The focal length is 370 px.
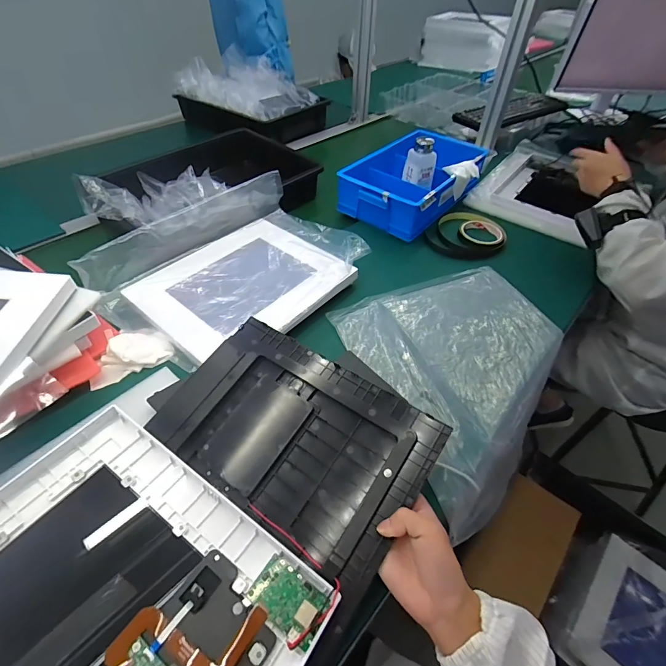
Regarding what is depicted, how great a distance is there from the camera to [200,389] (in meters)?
0.454

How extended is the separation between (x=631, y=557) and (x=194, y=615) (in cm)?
101.1

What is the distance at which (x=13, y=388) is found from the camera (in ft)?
1.302

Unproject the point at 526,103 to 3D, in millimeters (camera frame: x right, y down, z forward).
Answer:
(559, -663, 1071)

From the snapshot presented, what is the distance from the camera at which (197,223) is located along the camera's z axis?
0.647 meters

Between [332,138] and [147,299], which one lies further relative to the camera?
[332,138]

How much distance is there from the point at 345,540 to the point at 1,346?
0.417 metres

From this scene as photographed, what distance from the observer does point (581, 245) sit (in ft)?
2.255

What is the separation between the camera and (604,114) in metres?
1.201

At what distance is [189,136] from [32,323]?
1005 mm

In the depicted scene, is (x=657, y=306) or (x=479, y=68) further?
(x=479, y=68)

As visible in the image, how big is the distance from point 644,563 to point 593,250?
29.03 inches

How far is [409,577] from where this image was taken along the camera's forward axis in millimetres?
328

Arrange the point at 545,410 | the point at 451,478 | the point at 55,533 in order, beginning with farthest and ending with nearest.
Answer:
the point at 545,410
the point at 55,533
the point at 451,478

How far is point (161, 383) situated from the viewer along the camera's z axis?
491mm

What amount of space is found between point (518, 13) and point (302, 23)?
1.567 meters

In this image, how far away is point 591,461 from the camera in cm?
111.4

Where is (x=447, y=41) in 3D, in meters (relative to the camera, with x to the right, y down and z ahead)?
(0.500, -1.276, 1.622)

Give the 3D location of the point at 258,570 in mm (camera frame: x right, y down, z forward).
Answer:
(-66, 209, 327)

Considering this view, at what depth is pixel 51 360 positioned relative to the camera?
1.422ft

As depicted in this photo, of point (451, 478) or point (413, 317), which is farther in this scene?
point (413, 317)

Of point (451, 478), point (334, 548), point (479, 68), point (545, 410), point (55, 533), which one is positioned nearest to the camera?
point (334, 548)

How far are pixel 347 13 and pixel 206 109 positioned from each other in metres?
1.189
